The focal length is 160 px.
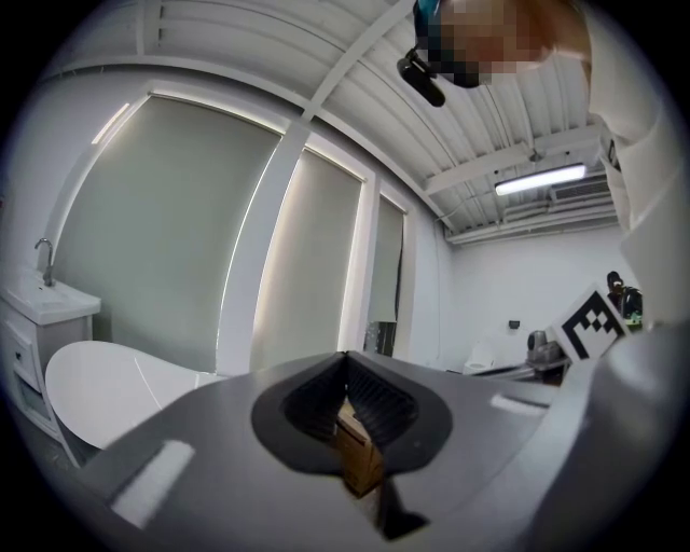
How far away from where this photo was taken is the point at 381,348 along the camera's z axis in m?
1.98

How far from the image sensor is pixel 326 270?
1430 millimetres

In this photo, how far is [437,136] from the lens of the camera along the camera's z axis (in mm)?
1280

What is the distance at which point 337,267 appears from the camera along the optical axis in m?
1.51

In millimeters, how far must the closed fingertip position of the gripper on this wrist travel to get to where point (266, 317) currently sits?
1192

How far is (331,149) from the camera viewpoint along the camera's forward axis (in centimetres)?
138.7

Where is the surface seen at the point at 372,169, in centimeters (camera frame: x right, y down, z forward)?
(26.0, -117.3, 164.0)

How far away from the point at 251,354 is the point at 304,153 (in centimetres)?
180.7

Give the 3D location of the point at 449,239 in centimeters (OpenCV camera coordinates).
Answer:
(184.9, -63.0, 271.2)

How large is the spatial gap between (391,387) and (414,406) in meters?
0.01

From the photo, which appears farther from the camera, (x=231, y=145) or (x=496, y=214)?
(x=496, y=214)

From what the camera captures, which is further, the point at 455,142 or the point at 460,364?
the point at 460,364

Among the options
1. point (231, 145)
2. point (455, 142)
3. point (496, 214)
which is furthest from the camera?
point (496, 214)

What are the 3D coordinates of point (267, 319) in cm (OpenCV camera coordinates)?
(-59.9, 33.9, 109.8)

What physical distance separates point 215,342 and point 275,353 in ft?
1.45

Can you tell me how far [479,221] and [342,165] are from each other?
264.4 cm

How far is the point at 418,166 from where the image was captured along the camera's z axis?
1.74 m

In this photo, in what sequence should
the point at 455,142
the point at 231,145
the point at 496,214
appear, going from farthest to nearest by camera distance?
1. the point at 496,214
2. the point at 455,142
3. the point at 231,145

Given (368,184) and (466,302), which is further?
(466,302)

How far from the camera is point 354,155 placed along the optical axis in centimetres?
148.6

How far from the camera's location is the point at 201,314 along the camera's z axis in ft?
2.67

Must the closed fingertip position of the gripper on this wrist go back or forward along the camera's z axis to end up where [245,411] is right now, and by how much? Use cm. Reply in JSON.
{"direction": "back", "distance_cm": 6.5}

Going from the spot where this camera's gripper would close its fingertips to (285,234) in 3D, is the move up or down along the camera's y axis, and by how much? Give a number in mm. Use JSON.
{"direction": "up", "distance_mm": 365}

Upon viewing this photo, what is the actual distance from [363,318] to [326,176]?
4.669 feet

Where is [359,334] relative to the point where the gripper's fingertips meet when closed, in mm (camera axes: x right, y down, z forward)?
(80, 475, 1240)

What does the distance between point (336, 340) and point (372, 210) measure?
1314mm

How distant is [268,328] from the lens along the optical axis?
1097 millimetres
